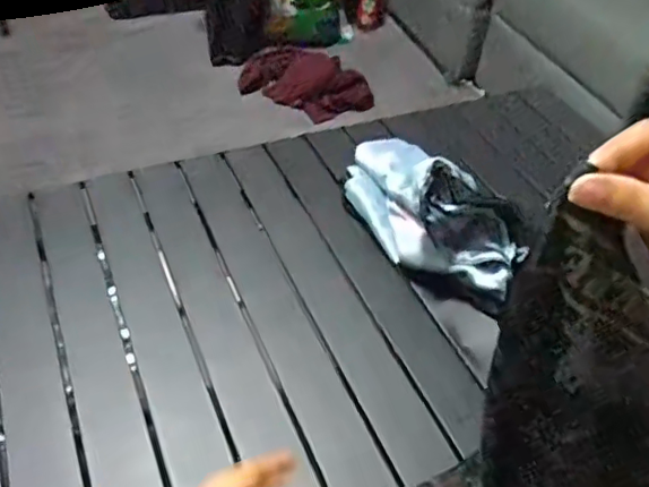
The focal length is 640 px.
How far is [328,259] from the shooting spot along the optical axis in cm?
71.5

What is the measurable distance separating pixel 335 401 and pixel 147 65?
1571mm

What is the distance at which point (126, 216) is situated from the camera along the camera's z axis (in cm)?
73.7

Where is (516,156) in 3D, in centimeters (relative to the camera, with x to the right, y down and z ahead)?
(26.4, -11.9, 88.3)

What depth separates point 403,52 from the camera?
76.04 inches

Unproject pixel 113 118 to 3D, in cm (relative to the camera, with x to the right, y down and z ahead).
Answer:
(-61.9, -36.7, 188.1)

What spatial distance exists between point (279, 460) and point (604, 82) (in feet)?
3.948

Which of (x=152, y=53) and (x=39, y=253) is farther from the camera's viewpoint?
(x=152, y=53)

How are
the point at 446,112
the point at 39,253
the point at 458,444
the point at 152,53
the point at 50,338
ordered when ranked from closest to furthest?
1. the point at 458,444
2. the point at 50,338
3. the point at 39,253
4. the point at 446,112
5. the point at 152,53

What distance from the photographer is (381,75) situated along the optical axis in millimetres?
1873

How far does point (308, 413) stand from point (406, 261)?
0.204 metres

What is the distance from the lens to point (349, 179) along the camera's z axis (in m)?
0.763

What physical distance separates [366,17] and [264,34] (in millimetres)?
346

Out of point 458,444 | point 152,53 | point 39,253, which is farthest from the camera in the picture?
point 152,53

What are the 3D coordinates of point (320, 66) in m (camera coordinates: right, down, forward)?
(-0.011, -0.487, 1.765)

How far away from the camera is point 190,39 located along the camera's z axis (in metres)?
1.922

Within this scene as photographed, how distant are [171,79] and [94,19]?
10.45 inches

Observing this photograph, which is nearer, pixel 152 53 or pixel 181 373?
pixel 181 373

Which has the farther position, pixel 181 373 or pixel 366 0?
pixel 366 0

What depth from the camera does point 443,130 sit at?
2.988 ft

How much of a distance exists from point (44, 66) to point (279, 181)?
4.265 ft

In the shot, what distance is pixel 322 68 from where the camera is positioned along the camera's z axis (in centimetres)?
176.8

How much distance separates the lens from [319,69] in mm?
1766
